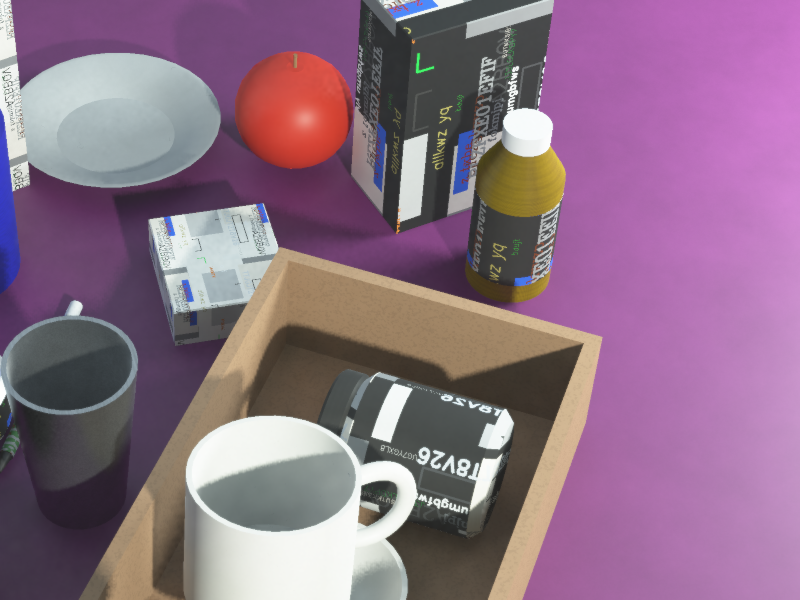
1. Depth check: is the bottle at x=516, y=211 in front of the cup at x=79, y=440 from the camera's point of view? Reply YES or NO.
NO
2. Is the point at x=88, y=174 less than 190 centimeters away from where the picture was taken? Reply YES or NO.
YES
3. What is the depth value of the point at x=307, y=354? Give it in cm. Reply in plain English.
About 115.9 centimeters.
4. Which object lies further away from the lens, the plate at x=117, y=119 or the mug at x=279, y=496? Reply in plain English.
The plate lies farther out.
